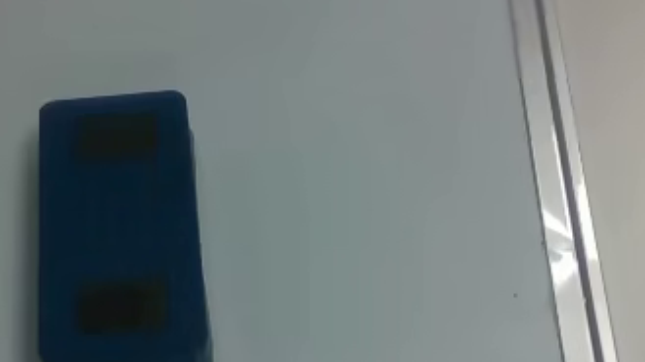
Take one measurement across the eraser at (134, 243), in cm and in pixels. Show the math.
True span ≈ 5.4 cm
Opposite edges: (37, 253), (199, 238)
Apparent span = √((199 − 37)² + (253 − 238)²) = 163 px
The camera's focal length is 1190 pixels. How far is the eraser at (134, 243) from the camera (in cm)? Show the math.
Depth = focal length × true span ÷ apparent span = 1190 × 5.4 ÷ 163 = 39.4 cm
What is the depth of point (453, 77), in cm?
47.9
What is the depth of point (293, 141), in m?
0.46
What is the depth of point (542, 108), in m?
0.47
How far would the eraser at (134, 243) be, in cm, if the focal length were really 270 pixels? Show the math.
Depth = focal length × true span ÷ apparent span = 270 × 5.4 ÷ 163 = 8.9 cm
